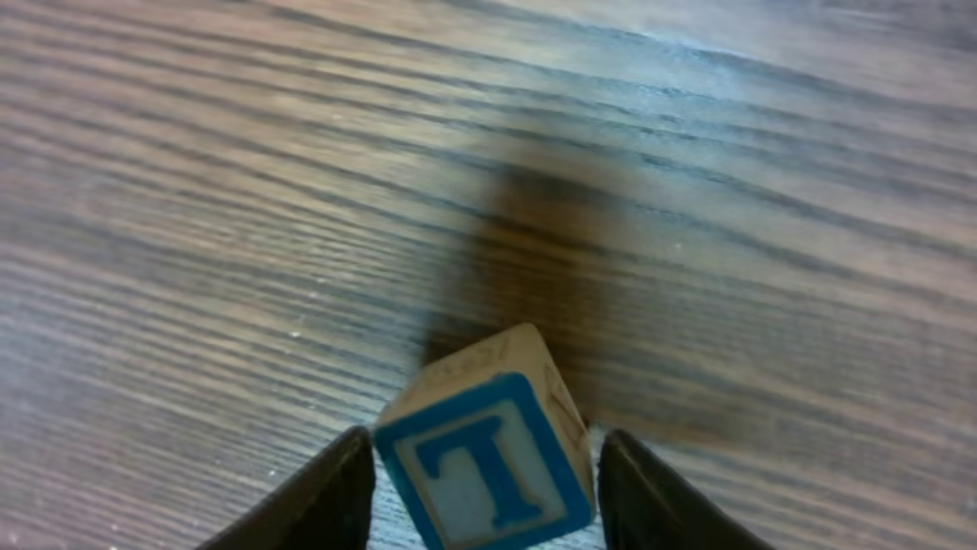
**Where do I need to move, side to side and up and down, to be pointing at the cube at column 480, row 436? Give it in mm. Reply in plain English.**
You point straight at the cube at column 480, row 436 after moving 0 mm to the left and 12 mm up.

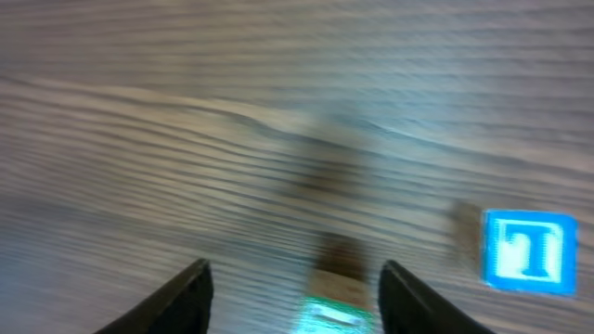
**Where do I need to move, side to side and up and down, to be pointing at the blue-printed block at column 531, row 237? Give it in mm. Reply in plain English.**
You point straight at the blue-printed block at column 531, row 237 after moving 88 mm to the right and 1 mm up.

